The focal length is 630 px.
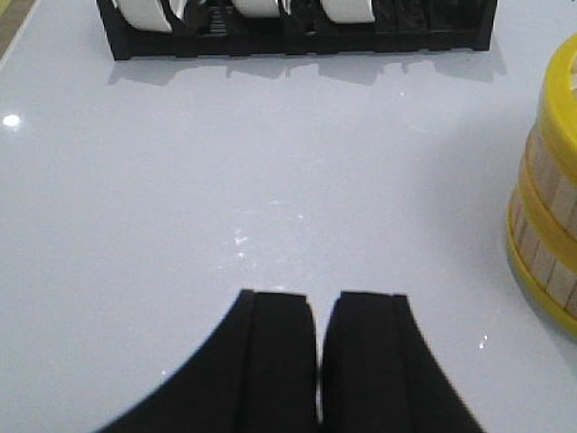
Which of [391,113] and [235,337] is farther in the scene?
[391,113]

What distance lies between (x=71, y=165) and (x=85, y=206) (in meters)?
0.058

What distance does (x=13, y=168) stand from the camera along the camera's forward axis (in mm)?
576

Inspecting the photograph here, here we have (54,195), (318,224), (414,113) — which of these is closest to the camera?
(318,224)

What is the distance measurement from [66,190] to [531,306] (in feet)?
1.271

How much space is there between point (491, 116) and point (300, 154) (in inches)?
7.30

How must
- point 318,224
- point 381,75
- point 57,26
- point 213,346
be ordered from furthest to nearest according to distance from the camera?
1. point 57,26
2. point 381,75
3. point 318,224
4. point 213,346

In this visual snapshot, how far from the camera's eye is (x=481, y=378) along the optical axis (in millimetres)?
406

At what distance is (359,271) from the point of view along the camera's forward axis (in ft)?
1.542

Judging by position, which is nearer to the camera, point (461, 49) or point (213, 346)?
point (213, 346)

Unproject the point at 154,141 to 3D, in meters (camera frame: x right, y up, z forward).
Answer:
(-0.123, 0.069, 0.589)

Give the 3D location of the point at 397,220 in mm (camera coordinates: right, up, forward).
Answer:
(88, -3, 502)

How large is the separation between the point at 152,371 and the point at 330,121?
28.6 centimetres

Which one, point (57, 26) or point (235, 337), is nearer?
point (235, 337)

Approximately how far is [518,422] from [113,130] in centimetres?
43.0

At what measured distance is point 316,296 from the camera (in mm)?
456

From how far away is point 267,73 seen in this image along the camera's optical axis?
0.651 meters

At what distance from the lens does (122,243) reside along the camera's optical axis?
19.86 inches

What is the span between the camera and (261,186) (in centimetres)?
53.8

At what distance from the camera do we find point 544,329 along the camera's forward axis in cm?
42.7

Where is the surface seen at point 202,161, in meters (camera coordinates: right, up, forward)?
(-0.077, 0.050, 0.566)

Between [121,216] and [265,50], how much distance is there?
9.95 inches

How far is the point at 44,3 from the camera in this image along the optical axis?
30.51 inches
